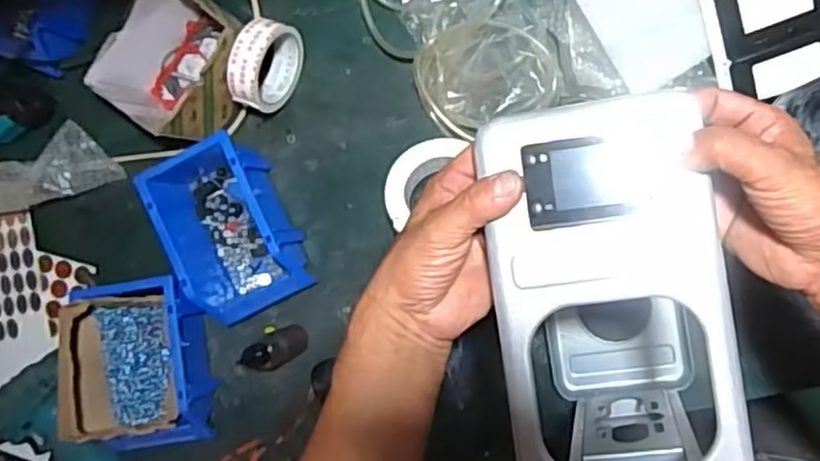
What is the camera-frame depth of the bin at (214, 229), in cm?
74.0
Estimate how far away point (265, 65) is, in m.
0.710
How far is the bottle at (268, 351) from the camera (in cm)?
73.8
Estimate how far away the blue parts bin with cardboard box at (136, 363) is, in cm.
72.0
